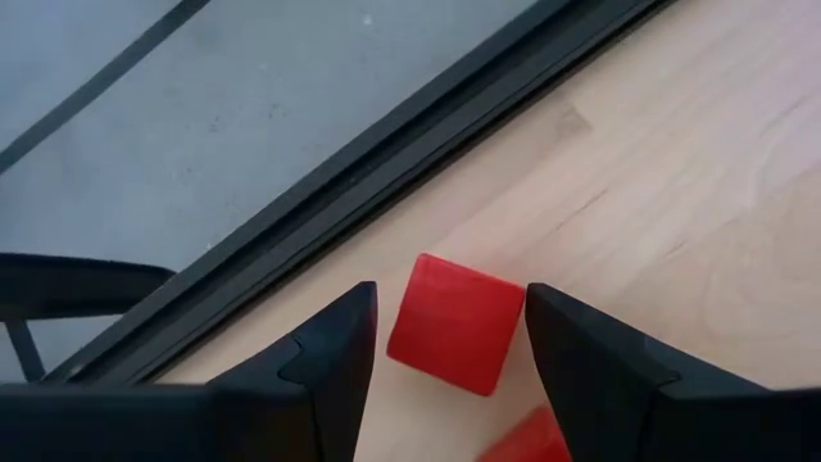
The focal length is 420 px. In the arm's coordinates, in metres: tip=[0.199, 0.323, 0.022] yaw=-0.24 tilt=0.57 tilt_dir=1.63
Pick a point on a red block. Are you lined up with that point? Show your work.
Red block: pixel (456, 321)
Where the gripper would land: (452, 308)
Error right in the picture ≈ 0.001 m
Error up in the picture ≈ -0.004 m
Picture right, in the arm's axes = (cos(yaw), sin(yaw)) = (cos(-0.24), sin(-0.24)) = (0.971, -0.238)
Picture up, in the arm's axes = (-sin(yaw), cos(yaw)) = (0.238, 0.971)
Move = error right * picture right + error up * picture up = 0.001 * (0.971, -0.238) + (-0.004) * (0.238, 0.971) = (0.000, -0.004) m
Goal = tip + move = (0.199, 0.323) + (0.000, -0.004) = (0.199, 0.319) m
Distance to move = sqrt(0.000^2 + (-0.004)^2) = 0.004 m
Lined up (within 0.02 m)? 0.004 < 0.02, so yes
